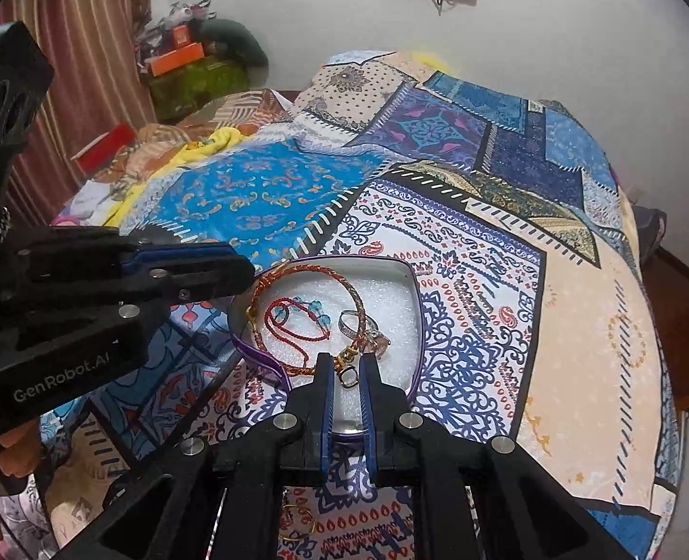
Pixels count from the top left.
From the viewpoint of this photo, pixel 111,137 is 81 centimeters away.
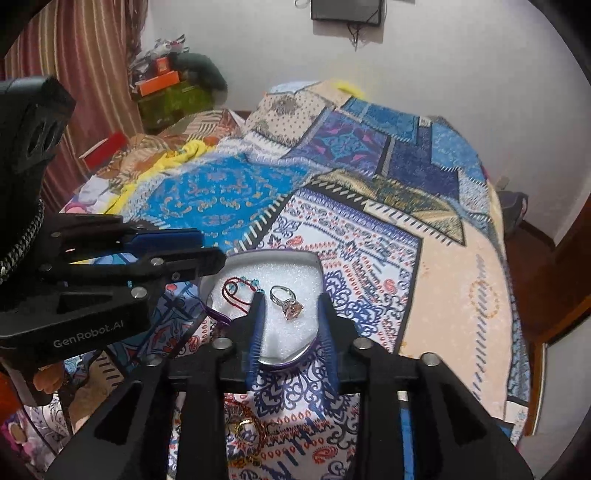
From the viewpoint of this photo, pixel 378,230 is 26 centimeters away.
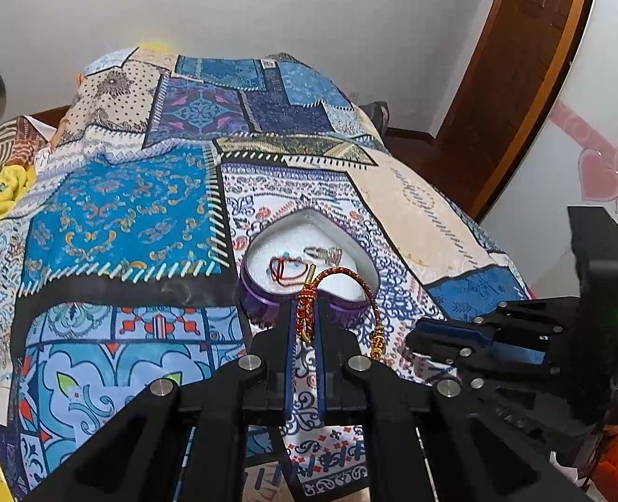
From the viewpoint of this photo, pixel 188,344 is 17 centimeters away.
